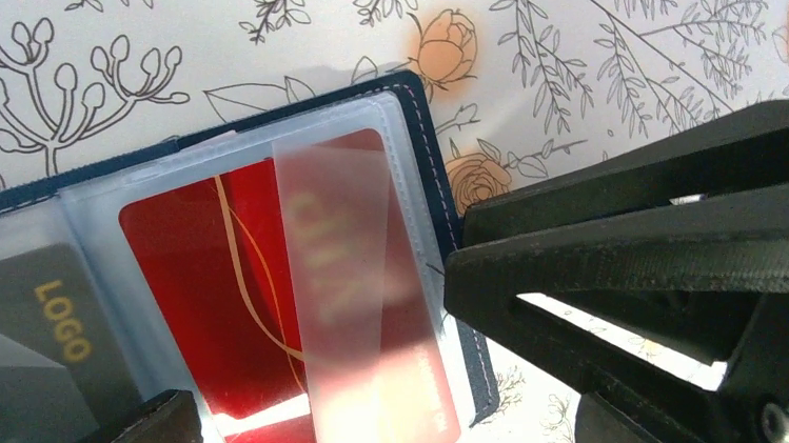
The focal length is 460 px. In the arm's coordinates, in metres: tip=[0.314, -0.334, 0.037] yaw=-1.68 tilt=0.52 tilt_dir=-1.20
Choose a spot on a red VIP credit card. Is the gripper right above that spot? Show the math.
Red VIP credit card: at (203, 230)
Spot straight below the gripper: (360, 382)
Gap right in the image ≈ -0.030 m
Gap up in the image ≈ 0.039 m
Image right, in the arm's axes = (cos(yaw), sin(yaw)) = (cos(-1.68), sin(-1.68)) = (-0.109, -0.994)
Image up, in the arm's axes = (-sin(yaw), cos(yaw)) = (0.994, -0.109)
Move = gap right × image right + gap up × image up = -0.030 × (-0.109, -0.994) + 0.039 × (0.994, -0.109) = (0.042, 0.026) m
Target = tip + move = (0.314, -0.334) + (0.042, 0.026) = (0.356, -0.308) m
Distance to move = √(0.042² + 0.026²) = 0.049 m
Lined up (within 0.02 m)? 0.049 ≥ 0.02, so no
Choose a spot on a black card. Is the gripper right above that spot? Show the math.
Black card: at (26, 296)
Spot straight below the gripper: (360, 382)
Gap right in the image ≈ -0.063 m
Gap up in the image ≈ 0.029 m
Image right, in the arm's axes = (cos(yaw), sin(yaw)) = (cos(-1.68), sin(-1.68)) = (-0.109, -0.994)
Image up, in the arm's axes = (-sin(yaw), cos(yaw)) = (0.994, -0.109)
Move = gap right × image right + gap up × image up = -0.063 × (-0.109, -0.994) + 0.029 × (0.994, -0.109) = (0.036, 0.059) m
Target = tip + move = (0.314, -0.334) + (0.036, 0.059) = (0.350, -0.275) m
Distance to move = √(0.036² + 0.059²) = 0.069 m
Lined up (within 0.02 m)? 0.069 ≥ 0.02, so no
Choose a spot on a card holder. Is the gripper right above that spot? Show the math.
Card holder: at (243, 241)
Spot straight below the gripper: (360, 382)
Gap right in the image ≈ -0.023 m
Gap up in the image ≈ 0.037 m
Image right, in the arm's axes = (cos(yaw), sin(yaw)) = (cos(-1.68), sin(-1.68)) = (-0.109, -0.994)
Image up, in the arm's axes = (-sin(yaw), cos(yaw)) = (0.994, -0.109)
Move = gap right × image right + gap up × image up = -0.023 × (-0.109, -0.994) + 0.037 × (0.994, -0.109) = (0.039, 0.019) m
Target = tip + move = (0.314, -0.334) + (0.039, 0.019) = (0.353, -0.315) m
Distance to move = √(0.039² + 0.019²) = 0.043 m
Lined up (within 0.02 m)? 0.043 ≥ 0.02, so no
